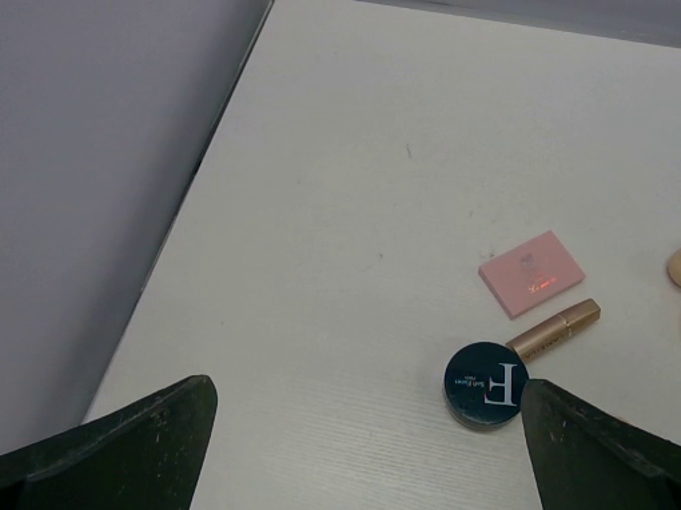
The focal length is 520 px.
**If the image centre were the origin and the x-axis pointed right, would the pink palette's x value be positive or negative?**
positive

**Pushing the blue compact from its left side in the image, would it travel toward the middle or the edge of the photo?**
the edge

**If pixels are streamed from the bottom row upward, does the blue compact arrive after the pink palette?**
no

